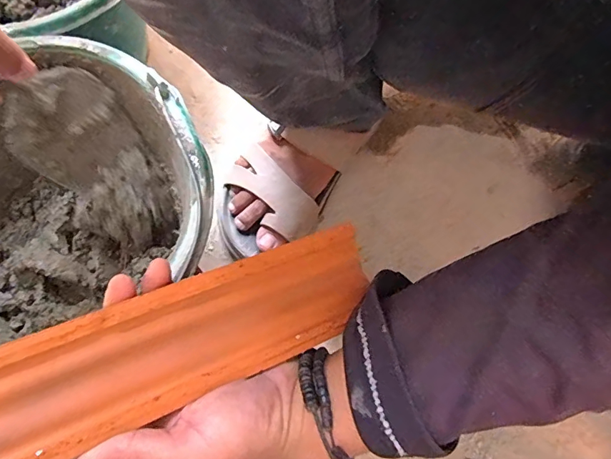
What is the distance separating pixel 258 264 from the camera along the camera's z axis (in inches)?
10.22

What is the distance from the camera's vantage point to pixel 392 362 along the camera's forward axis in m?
0.222

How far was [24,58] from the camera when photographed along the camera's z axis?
265 mm

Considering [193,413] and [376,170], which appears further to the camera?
[376,170]

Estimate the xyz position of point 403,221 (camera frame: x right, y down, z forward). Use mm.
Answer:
(104, -8, 494)

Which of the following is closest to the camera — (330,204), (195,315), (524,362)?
(524,362)

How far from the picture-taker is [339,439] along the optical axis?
22.5cm

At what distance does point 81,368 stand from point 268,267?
11.2 centimetres

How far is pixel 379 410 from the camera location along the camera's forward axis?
0.216m

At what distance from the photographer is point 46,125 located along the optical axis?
1.091 feet

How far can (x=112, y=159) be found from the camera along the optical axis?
37.4 centimetres

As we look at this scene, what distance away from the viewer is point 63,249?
395 millimetres

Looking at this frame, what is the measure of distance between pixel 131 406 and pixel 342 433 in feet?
0.348

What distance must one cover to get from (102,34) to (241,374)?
35.0 cm

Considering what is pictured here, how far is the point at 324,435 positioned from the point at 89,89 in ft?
0.984

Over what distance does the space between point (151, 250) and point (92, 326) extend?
0.185 m

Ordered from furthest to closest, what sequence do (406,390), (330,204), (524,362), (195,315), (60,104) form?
(330,204) > (60,104) > (195,315) > (406,390) > (524,362)

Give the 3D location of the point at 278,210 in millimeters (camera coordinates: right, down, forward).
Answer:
(-27, -19, 436)

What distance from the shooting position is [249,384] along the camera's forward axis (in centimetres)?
23.4

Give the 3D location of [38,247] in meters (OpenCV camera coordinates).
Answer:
(-0.245, 0.016, 0.391)

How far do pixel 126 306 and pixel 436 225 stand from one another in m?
0.357

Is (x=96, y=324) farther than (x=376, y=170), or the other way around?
(x=376, y=170)

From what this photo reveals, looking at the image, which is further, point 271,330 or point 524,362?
point 271,330
